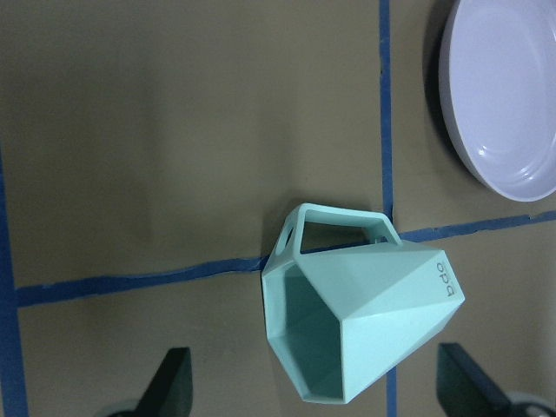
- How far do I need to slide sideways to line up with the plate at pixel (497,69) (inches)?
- 6.7 inches to the right.
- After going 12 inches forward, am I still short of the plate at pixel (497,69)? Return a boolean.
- False
